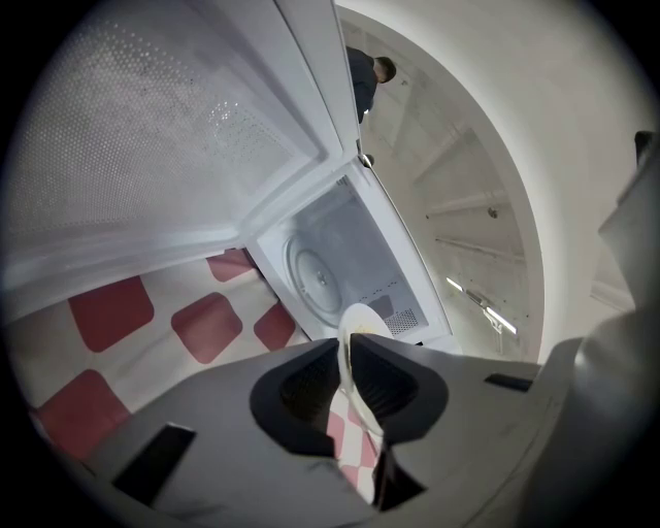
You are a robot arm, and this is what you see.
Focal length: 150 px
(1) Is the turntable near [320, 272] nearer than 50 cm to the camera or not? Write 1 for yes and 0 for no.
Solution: 1
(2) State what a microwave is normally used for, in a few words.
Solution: Heating food
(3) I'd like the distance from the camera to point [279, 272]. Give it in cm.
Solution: 25.7 cm.
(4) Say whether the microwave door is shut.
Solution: No, it's open
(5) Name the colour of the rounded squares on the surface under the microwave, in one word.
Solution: Red
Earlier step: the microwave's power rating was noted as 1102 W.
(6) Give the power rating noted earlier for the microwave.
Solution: 1102 W
